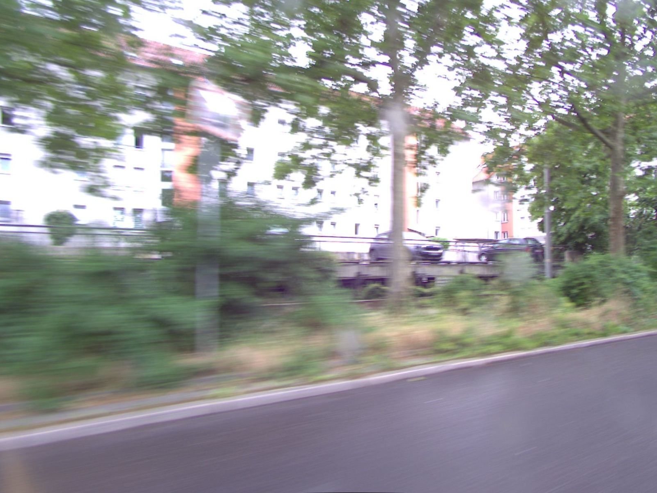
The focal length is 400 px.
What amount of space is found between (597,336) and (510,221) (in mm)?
49636

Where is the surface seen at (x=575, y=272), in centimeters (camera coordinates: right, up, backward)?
(593, -61, -933)

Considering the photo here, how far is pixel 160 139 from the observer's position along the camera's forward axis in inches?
248

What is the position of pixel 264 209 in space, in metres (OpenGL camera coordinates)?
(-0.95, 0.53, -6.10)

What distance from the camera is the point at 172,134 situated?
6177 mm

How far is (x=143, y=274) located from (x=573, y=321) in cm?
727

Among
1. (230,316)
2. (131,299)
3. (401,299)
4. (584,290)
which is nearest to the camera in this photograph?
(131,299)

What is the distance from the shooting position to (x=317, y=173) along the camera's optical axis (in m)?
10.1

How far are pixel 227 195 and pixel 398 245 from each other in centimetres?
300

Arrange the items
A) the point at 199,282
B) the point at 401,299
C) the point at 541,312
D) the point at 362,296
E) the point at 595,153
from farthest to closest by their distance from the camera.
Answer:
1. the point at 362,296
2. the point at 595,153
3. the point at 541,312
4. the point at 401,299
5. the point at 199,282

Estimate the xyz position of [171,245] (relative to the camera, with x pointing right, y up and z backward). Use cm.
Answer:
(-204, 1, -543)

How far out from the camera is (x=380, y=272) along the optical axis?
14.9 meters

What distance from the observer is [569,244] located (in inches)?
824

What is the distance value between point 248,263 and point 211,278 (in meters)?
0.61

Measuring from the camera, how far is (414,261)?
15459 mm

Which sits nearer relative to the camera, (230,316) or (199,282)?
(199,282)

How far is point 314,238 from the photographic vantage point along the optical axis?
5772 mm

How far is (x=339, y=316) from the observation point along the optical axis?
16.6 feet

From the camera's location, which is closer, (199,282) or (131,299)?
(131,299)

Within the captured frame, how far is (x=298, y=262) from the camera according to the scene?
19.5ft

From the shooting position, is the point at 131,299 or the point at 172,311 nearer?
the point at 172,311

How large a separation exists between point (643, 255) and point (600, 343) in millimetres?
5155

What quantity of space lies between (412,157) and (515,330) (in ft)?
20.1
